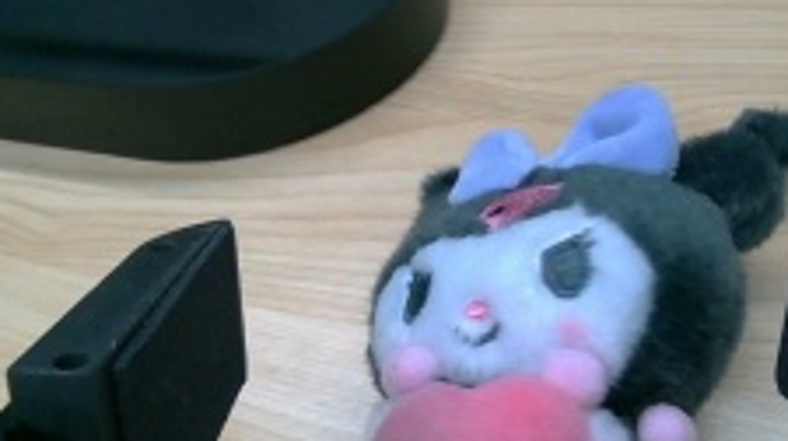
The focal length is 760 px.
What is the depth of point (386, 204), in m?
0.220
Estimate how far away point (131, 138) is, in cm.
24.4
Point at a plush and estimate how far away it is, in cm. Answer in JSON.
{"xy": [558, 302], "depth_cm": 11.9}
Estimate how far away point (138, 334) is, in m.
0.073
